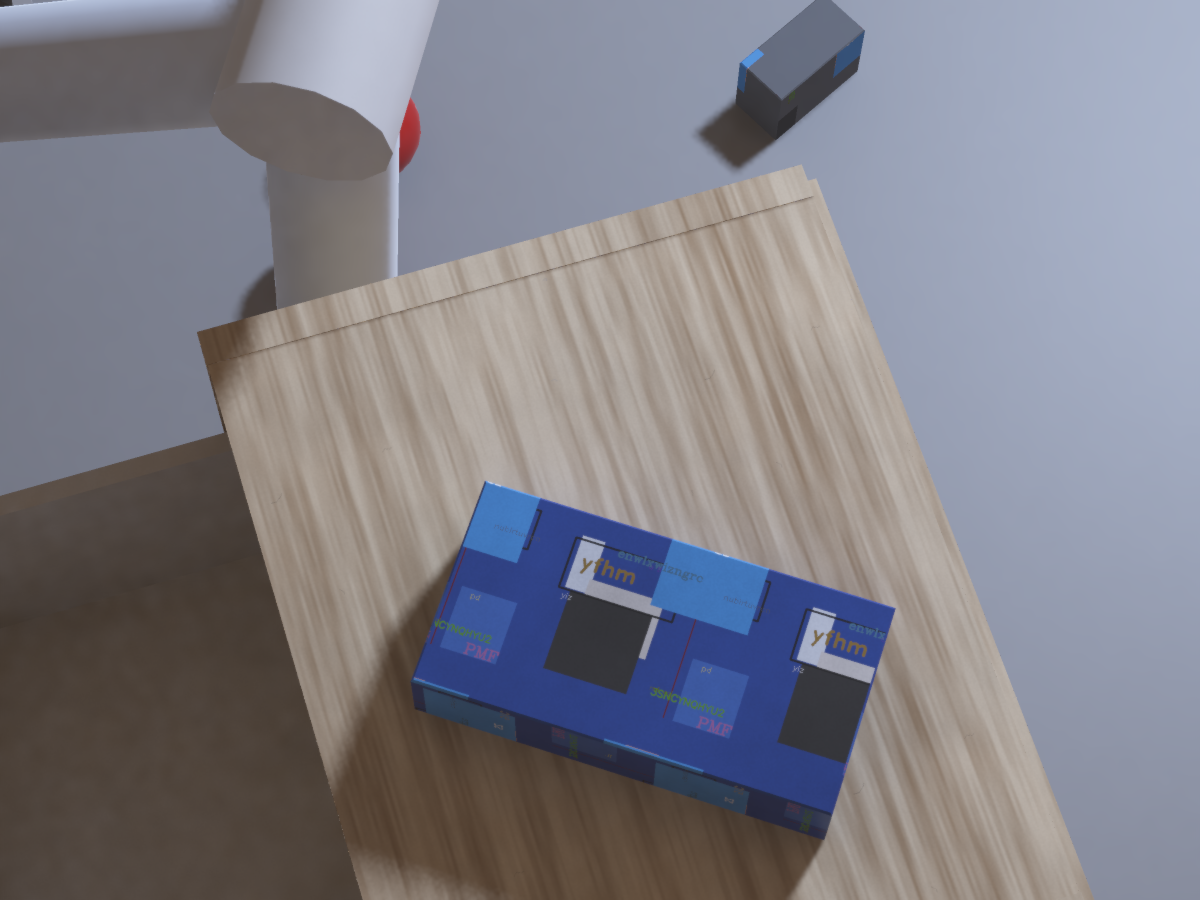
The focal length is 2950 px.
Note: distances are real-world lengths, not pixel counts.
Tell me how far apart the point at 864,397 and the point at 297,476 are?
21.3 cm

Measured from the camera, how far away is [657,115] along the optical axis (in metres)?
1.898

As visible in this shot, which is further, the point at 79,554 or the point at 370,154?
the point at 79,554

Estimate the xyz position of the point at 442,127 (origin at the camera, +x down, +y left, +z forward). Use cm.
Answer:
(-20.7, 10.1, 189.3)

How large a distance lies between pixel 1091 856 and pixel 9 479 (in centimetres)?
68.7

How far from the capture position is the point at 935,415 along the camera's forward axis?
1.820m

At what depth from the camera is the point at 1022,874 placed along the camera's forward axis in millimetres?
1034

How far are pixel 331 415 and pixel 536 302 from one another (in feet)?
0.293

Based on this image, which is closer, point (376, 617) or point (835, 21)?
point (376, 617)

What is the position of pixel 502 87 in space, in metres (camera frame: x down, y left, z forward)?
(-0.234, 0.063, 1.904)

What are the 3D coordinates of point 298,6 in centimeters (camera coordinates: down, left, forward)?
(-15.8, 10.8, 105.2)

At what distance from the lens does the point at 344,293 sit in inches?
43.95

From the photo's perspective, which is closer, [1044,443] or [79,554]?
[79,554]

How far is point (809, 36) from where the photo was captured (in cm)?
186.1

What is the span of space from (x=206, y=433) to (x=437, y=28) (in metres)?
0.318

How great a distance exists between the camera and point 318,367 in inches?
43.50

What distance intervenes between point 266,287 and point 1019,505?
487 mm

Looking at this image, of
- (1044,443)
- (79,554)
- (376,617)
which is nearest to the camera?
(376,617)

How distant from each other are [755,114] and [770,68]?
0.148ft

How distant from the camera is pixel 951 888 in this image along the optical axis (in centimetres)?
103.2

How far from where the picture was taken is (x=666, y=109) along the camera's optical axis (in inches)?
74.79

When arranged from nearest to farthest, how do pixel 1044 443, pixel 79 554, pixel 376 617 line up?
pixel 376 617, pixel 79 554, pixel 1044 443

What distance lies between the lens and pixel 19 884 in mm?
1190
